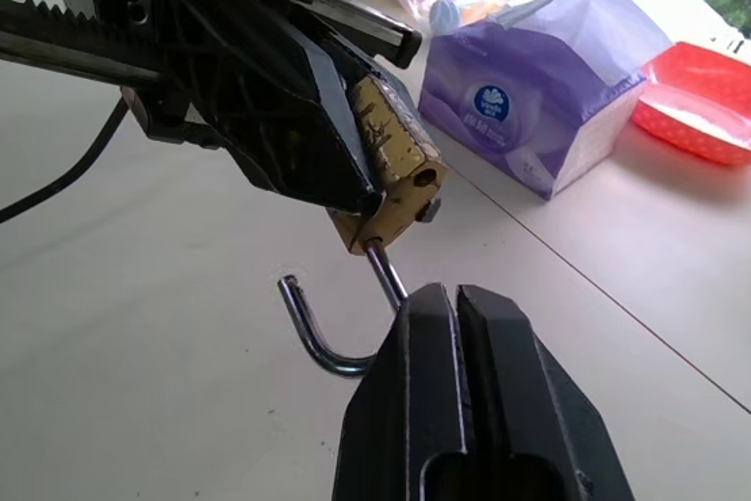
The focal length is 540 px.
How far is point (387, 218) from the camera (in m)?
0.10
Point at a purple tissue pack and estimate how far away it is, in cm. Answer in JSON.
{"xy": [547, 87], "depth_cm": 32.6}
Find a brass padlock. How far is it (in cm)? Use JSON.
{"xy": [391, 163], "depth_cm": 9.7}
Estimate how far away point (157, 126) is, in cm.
12.8
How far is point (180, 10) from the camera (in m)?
0.11
